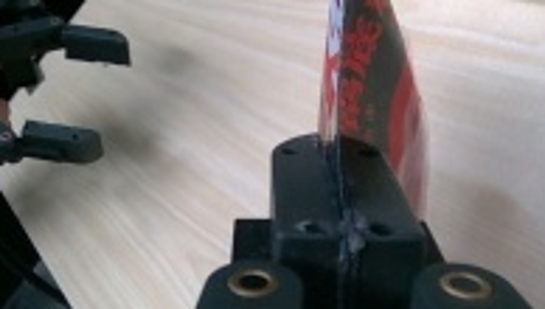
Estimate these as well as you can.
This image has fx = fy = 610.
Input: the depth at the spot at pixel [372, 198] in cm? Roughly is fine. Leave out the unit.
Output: 9
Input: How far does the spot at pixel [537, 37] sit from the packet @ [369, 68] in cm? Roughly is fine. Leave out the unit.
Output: 16
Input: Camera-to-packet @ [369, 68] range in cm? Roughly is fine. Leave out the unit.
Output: 12
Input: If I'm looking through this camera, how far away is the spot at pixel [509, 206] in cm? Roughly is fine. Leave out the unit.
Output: 22
